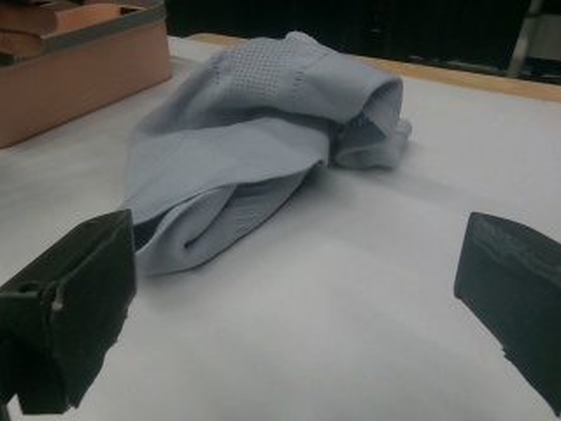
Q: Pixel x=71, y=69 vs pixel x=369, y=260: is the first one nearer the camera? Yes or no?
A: no
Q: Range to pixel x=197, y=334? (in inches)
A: approximately 8 in
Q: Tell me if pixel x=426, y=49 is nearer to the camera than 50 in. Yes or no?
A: no
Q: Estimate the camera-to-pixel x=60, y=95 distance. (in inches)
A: approximately 15 in
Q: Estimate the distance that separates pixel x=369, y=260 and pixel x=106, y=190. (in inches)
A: approximately 8 in
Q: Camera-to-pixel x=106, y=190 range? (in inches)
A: approximately 12 in
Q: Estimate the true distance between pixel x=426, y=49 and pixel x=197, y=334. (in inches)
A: approximately 87 in
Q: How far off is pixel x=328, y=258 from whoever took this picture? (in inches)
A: approximately 9 in
